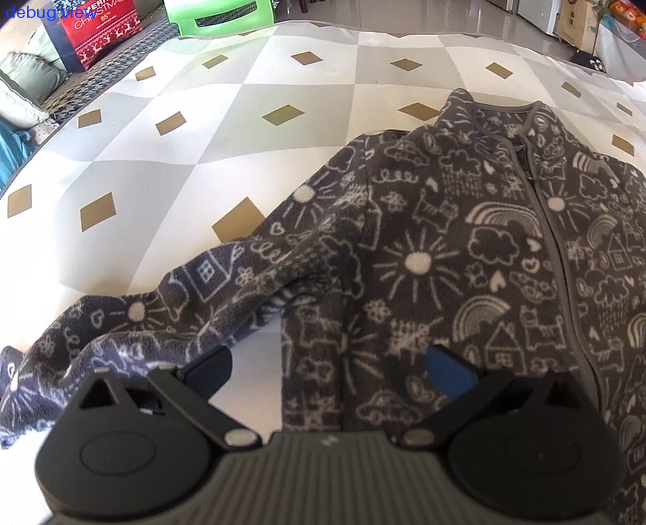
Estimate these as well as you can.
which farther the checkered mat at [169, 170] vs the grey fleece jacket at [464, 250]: the checkered mat
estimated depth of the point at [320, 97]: 37cm
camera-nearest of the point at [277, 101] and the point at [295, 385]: the point at [295, 385]
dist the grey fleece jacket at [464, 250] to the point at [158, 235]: 26cm
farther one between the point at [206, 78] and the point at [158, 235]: the point at [206, 78]
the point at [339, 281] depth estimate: 18cm
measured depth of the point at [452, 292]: 18cm
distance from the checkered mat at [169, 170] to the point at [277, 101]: 18cm
